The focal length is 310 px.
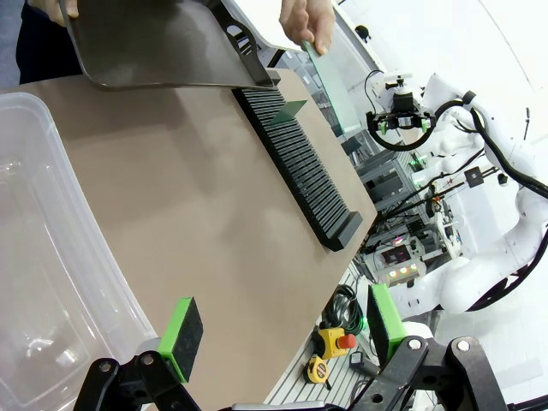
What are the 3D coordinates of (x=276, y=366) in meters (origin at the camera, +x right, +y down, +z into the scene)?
(0.005, 0.261, 0.477)

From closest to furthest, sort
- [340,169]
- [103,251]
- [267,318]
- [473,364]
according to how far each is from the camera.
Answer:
1. [473,364]
2. [103,251]
3. [267,318]
4. [340,169]

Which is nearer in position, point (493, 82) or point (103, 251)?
point (103, 251)

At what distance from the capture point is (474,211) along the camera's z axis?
225.4 cm

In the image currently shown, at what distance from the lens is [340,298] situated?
89.4cm

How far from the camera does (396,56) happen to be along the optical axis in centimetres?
337.5

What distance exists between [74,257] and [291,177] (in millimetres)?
497

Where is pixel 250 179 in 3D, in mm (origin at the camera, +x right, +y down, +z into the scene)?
(-47, -61, 619)

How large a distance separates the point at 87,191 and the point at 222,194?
0.789 ft

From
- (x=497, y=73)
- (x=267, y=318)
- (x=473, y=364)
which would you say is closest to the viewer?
(x=473, y=364)

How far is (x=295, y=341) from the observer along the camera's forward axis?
1.748 feet

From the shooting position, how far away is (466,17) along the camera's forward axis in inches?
109.49

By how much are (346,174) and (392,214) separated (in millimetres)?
1730

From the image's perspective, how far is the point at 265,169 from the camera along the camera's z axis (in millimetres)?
668

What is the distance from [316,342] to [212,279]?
45.3cm

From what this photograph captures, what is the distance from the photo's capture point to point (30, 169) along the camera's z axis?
0.299m

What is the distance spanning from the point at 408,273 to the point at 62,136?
2.940 m

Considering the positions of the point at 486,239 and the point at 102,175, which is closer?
the point at 102,175

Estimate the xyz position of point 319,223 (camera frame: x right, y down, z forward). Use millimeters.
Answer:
(105, 32, 705)

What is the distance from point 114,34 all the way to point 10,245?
11.23 inches

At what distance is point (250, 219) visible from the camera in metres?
0.573

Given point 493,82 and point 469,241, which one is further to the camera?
point 493,82

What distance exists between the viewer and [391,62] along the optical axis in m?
3.434
